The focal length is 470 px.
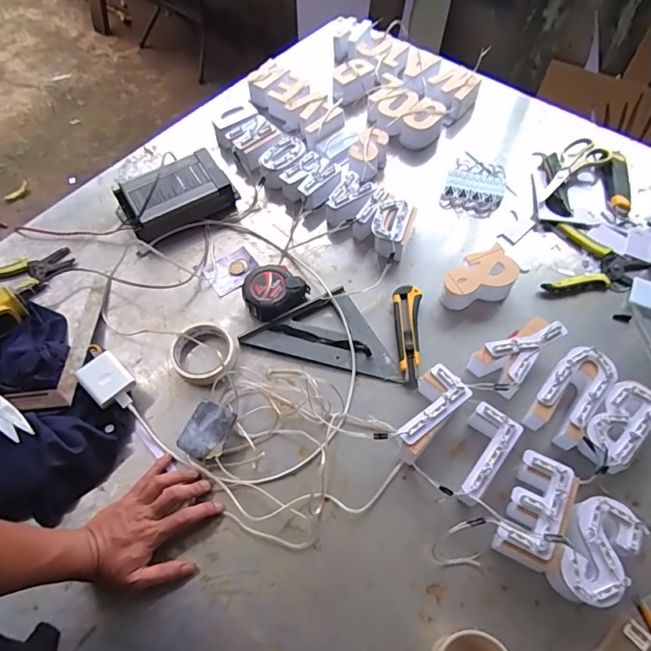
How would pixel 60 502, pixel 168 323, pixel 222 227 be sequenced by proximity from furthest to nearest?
pixel 222 227 > pixel 168 323 > pixel 60 502

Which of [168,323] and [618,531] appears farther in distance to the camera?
[168,323]

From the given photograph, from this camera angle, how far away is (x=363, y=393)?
646 mm

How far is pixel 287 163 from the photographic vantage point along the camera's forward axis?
82.5 centimetres

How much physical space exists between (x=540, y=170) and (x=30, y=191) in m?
2.143

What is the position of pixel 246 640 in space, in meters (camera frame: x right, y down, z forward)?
(-0.087, 0.346, 0.501)

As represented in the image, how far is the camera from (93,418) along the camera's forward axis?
2.002 ft

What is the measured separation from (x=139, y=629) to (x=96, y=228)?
62.1 cm

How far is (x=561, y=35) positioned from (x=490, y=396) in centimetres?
141.6

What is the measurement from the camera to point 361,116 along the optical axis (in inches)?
38.76

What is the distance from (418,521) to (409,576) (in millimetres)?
60

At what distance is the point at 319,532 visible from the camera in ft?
1.819

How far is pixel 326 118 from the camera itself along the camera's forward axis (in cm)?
88.0

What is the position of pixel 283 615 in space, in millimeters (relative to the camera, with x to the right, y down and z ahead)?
(-47, 324, 513)

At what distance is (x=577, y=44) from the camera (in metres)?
1.477

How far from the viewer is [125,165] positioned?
90.4cm

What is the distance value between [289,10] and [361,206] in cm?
212.8

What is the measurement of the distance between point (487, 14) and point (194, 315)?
1523 mm

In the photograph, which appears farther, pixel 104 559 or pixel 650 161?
pixel 650 161

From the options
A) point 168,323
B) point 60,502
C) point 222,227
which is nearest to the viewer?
point 60,502

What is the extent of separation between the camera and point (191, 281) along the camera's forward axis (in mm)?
738

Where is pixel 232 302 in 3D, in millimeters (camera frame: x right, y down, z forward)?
(-147, -36, 736)

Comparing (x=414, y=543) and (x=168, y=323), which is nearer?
(x=414, y=543)
